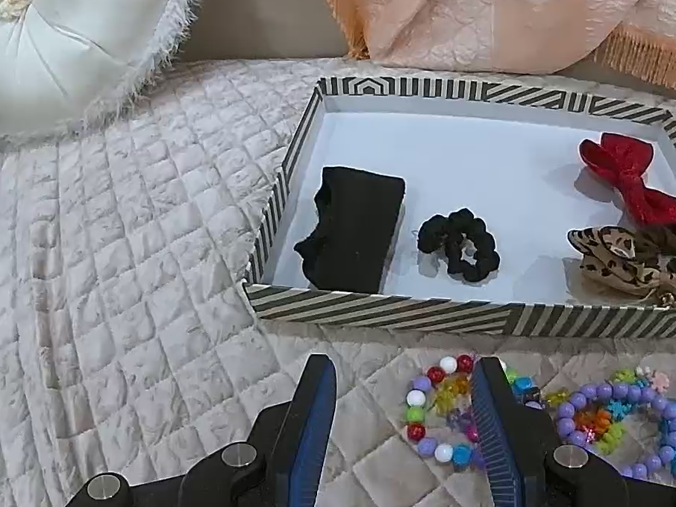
Q: Keeping the camera still, which direction would the leopard bow at x=646, y=274 have to move to be centred left-to-right in the image? Answer left or right.
A: left
Q: Moving the striped tray at x=504, y=320 toward the red bow at x=627, y=177: up or down, as seen in the picture?
A: up
Q: Is the black scrunchie at x=457, y=244 narrow enough relative to a 50 mm gripper opening?
A: Yes.
Q: To reach the striped tray at x=504, y=320, which way would the black headband at x=355, y=226 need to slide across the image, right or left?
A: right
Q: Which way, left or right, should the black scrunchie at x=457, y=244 be dragged across the image to reach the black headband at x=355, y=226?
A: left
